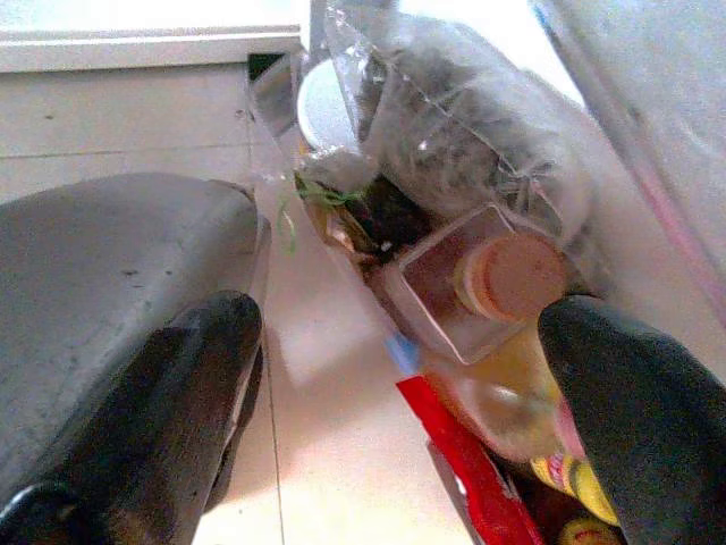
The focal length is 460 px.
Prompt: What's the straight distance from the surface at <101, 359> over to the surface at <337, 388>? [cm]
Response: roughly 47.7cm

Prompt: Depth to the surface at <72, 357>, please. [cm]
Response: Close to 8.3cm.

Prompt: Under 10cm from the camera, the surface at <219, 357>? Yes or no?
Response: Yes.

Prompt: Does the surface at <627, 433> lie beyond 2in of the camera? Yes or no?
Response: Yes.

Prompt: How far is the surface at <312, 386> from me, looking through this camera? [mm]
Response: Roughly 542mm.

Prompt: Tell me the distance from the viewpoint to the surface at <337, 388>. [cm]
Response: Maybe 54.4cm.

